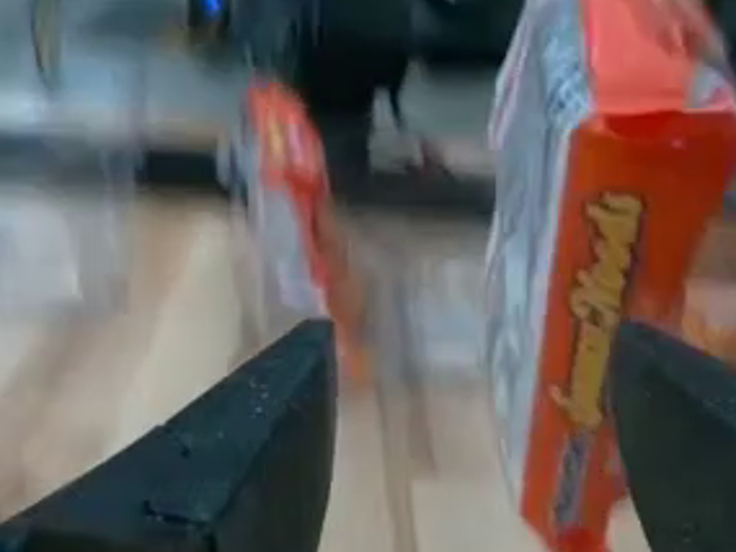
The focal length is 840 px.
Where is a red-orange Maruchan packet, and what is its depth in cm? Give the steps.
Location: (285, 179)
Endpoints: (260, 245), (337, 225)
Apparent size = sqrt((337 - 260)^2 + (245 - 225)^2) = 80 px
Real size: about 3.8 cm
Distance = focal length * real size / apparent size = 840 * 3.8 / 80 = 39.9 cm
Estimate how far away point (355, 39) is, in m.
0.56
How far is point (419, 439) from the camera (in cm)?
39.3
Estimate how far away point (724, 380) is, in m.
0.09
